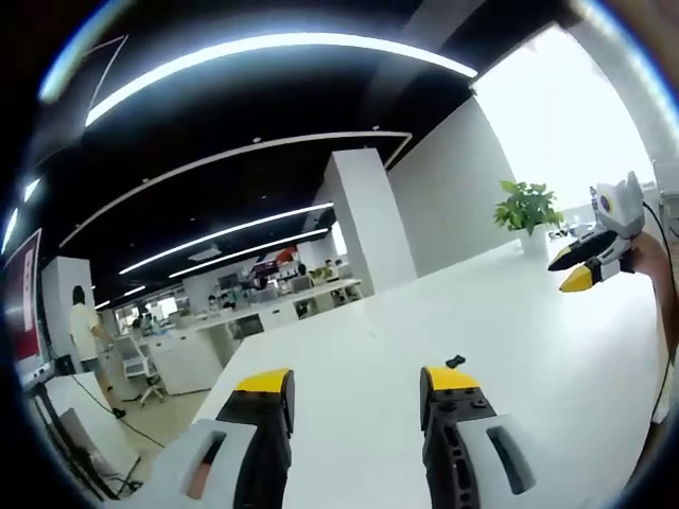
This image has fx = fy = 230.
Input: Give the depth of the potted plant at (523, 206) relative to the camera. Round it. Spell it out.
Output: seventy-seven centimetres
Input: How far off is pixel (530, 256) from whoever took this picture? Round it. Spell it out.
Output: seventy-six centimetres
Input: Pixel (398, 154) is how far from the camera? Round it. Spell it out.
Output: three hundred forty-eight centimetres
